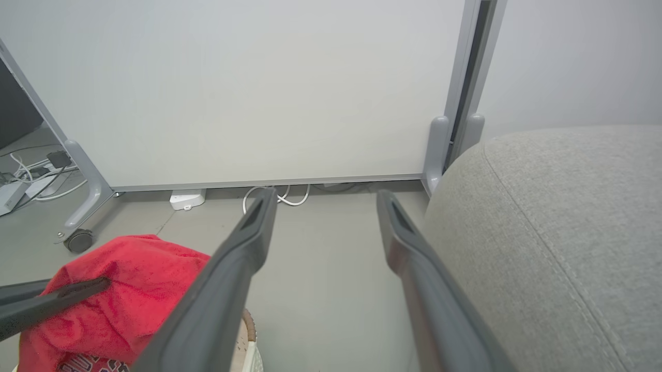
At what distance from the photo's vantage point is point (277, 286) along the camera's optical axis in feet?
1.790

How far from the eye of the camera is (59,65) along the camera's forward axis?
0.530m

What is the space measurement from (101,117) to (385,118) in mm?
699

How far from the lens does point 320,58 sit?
1.679 feet

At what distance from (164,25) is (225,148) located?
0.283 meters

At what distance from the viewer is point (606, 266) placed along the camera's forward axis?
0.153 meters

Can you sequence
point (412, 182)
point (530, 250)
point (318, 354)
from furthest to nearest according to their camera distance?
point (412, 182) > point (318, 354) > point (530, 250)

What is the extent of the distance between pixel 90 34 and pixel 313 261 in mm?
675

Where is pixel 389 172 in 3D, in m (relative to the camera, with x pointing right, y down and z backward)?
(0.162, -0.032, -0.686)

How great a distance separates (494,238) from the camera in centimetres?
22.4

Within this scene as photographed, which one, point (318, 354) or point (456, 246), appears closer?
point (456, 246)

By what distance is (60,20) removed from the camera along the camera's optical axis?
47.2 cm

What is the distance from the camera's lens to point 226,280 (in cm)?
6.8

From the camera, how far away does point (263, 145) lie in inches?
25.38

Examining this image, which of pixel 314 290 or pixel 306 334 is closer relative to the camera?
pixel 306 334

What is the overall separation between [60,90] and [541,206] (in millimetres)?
926

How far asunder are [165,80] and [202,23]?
160 mm

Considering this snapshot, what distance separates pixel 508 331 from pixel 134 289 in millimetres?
294

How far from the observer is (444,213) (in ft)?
1.046

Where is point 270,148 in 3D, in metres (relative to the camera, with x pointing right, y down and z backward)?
(-0.152, -0.093, -0.648)

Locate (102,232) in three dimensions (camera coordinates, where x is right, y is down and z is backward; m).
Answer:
(-0.663, 0.141, -0.715)

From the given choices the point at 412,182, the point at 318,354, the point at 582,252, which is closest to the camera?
the point at 582,252

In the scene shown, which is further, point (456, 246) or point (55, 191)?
point (55, 191)
